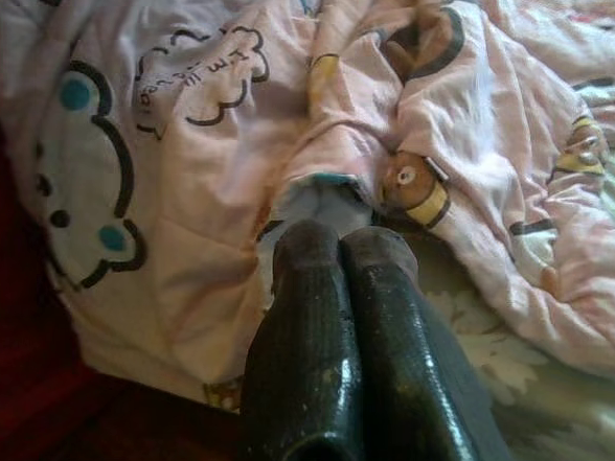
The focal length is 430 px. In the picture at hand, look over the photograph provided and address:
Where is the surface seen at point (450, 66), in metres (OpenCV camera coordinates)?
(0.110, -0.127, 0.322)

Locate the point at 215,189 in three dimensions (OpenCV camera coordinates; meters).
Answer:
(-0.069, -0.031, 0.311)

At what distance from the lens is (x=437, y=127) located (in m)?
0.292

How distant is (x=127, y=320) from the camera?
38.7 cm

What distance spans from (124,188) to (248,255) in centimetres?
13.3

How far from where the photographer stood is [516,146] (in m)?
0.364

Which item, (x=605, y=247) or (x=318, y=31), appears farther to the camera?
(x=318, y=31)

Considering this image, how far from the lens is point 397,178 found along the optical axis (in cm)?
28.6

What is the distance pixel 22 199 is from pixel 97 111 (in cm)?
14.0

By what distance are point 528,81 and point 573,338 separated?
0.829ft

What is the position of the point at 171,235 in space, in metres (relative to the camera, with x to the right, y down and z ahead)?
(-0.106, 0.004, 0.324)

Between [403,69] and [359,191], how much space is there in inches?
5.22

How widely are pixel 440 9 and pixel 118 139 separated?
29.2 centimetres

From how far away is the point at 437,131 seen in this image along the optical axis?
291mm

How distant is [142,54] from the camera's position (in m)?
0.363

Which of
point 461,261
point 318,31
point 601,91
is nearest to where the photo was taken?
point 461,261

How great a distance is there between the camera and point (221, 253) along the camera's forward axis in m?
0.312

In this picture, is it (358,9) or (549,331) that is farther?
(358,9)

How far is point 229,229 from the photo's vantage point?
30.9 centimetres

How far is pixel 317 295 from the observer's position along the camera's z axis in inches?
2.59

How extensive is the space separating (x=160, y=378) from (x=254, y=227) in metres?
0.205

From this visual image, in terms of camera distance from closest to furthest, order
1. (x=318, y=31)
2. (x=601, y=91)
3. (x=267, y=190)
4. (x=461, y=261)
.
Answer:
(x=461, y=261)
(x=267, y=190)
(x=318, y=31)
(x=601, y=91)
